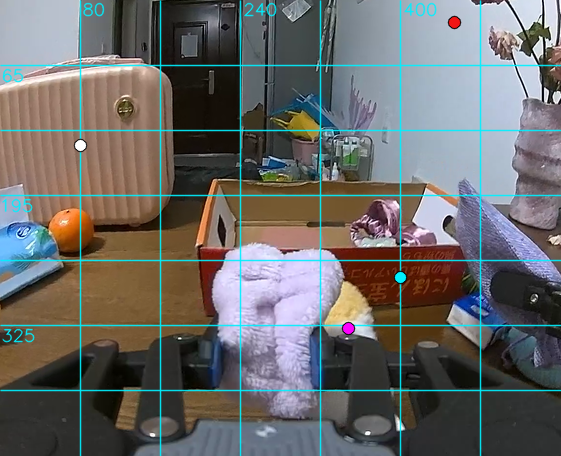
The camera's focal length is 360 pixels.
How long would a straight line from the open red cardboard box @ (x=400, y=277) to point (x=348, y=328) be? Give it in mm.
112
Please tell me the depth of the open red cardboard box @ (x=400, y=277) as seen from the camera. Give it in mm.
327
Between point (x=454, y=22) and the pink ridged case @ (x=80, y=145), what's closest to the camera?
pink ridged case @ (x=80, y=145)
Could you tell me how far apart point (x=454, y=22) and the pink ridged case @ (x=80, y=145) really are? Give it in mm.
1341
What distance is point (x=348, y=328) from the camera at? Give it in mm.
239
